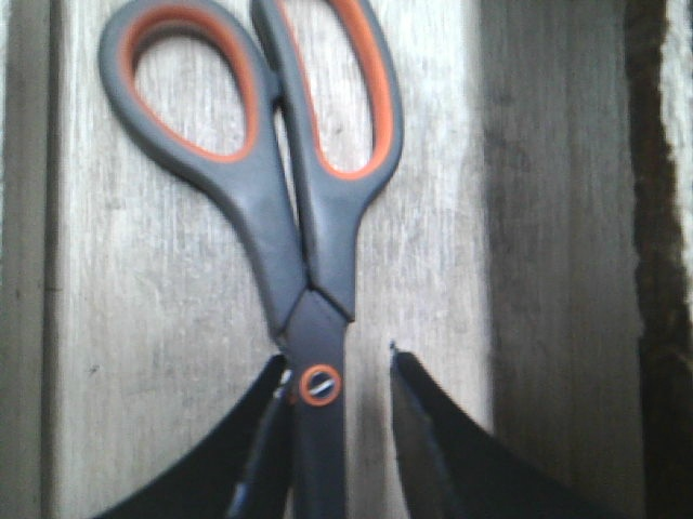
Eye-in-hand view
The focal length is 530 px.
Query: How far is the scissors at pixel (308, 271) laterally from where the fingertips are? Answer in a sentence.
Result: The left/right gap between the gripper fingers and the scissors at pixel (308, 271) measures 12 mm to the left.
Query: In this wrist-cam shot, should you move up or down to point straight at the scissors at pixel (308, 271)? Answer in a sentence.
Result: To aim directly at the scissors at pixel (308, 271), the end effector must shift, in its own camera frame, up.
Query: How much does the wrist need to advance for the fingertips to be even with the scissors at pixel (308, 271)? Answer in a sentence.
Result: Measured along the approach axis, the fingertips are short of the scissors at pixel (308, 271) by 33 mm.
